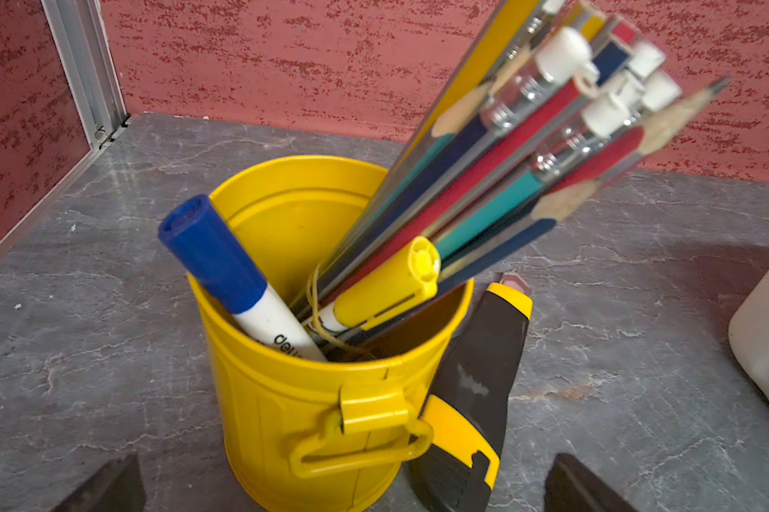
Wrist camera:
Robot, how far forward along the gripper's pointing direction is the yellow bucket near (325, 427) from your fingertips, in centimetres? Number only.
1.8
